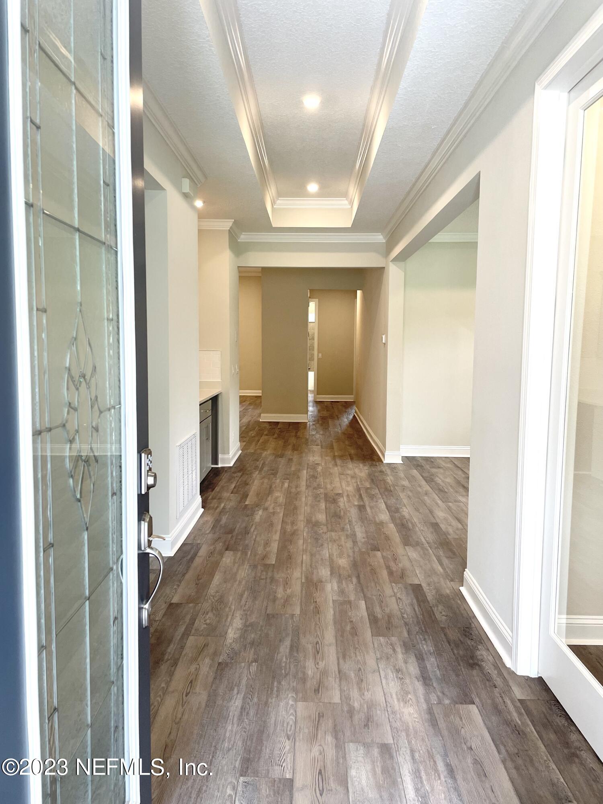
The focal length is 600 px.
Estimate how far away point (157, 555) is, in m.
1.610
